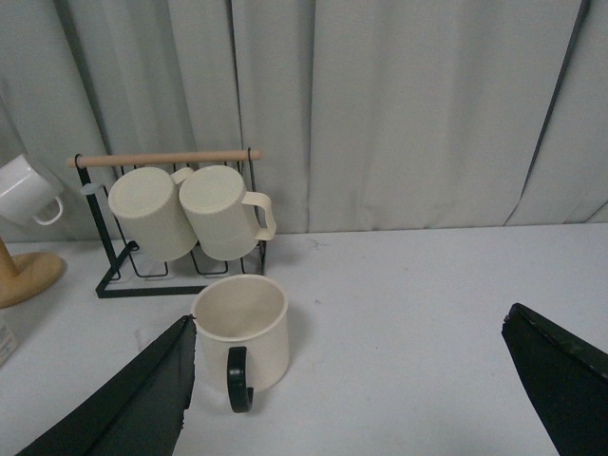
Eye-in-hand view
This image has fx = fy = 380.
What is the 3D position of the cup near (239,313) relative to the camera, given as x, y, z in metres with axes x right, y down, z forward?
(-0.074, 0.093, 0.436)
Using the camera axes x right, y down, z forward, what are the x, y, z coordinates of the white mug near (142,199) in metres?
(-0.181, -0.038, 0.423)
